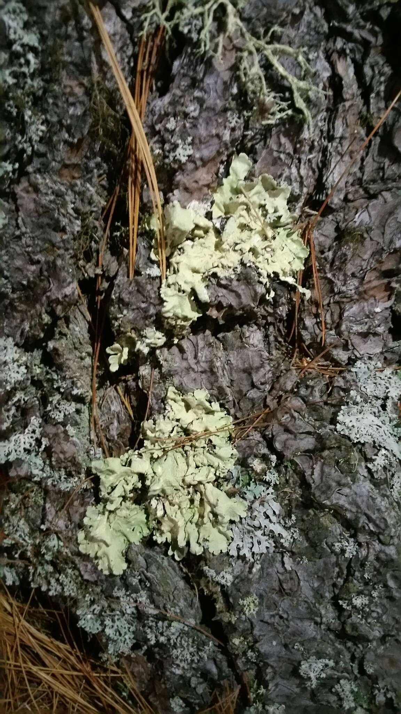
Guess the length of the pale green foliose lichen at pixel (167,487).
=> 8.5 cm
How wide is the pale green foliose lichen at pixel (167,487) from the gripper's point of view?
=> 5.8 cm
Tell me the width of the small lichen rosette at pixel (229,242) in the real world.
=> 7.1 cm
